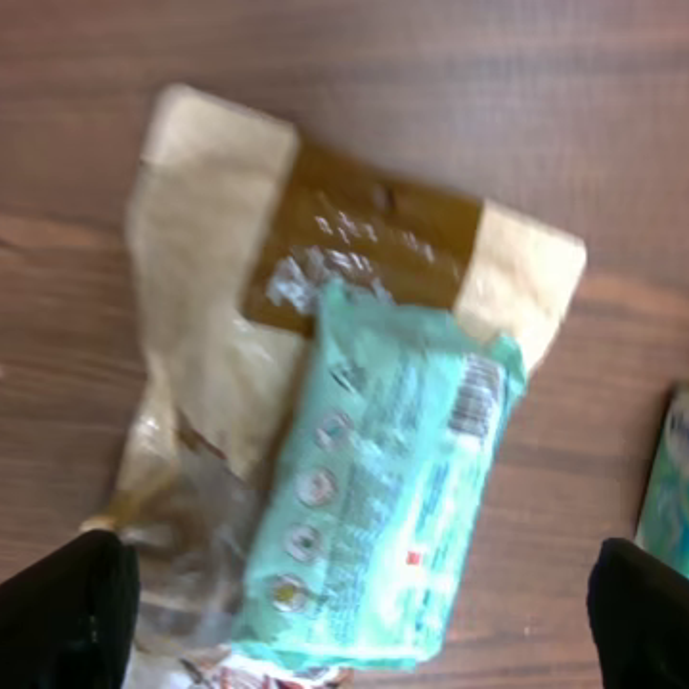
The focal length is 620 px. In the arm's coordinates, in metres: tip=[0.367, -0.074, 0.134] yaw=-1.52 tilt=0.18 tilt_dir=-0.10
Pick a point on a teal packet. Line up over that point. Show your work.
Teal packet: pixel (412, 391)
Going straight down, the gripper lands at: (344, 372)
Error right in the image ≈ 0.021 m
Error up in the image ≈ -0.007 m
Image right, in the arm's axes = (cos(yaw), sin(yaw)) = (cos(-1.52), sin(-1.52)) = (0.051, -0.999)
Image up, in the arm's axes = (-sin(yaw), cos(yaw)) = (0.999, 0.051)
Move = error right · image right + error up · image up = 0.021 · (0.051, -0.999) + (-0.007) · (0.999, 0.051) = (-0.006, -0.021) m
Goal = tip + move = (0.367, -0.074) + (-0.006, -0.021) = (0.361, -0.095) m
Length of the move = √((-0.006)² + (-0.021)²) = 0.022 m
Lined up to begin with (within 0.02 m)? 0.022 ≥ 0.02, so no
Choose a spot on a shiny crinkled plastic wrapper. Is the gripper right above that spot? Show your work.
Shiny crinkled plastic wrapper: pixel (266, 217)
Going straight down, the gripper lands at: (344, 372)
Error right in the image ≈ -0.025 m
Error up in the image ≈ 0.044 m
Image right, in the arm's axes = (cos(yaw), sin(yaw)) = (cos(-1.52), sin(-1.52)) = (0.051, -0.999)
Image up, in the arm's axes = (-sin(yaw), cos(yaw)) = (0.999, 0.051)
Move = error right · image right + error up · image up = -0.025 · (0.051, -0.999) + 0.044 · (0.999, 0.051) = (0.043, 0.027) m
Goal = tip + move = (0.367, -0.074) + (0.043, 0.027) = (0.410, -0.047) m
Length of the move = √(0.043² + 0.027²) = 0.051 m
Lined up (within 0.02 m)? 0.051 ≥ 0.02, so no
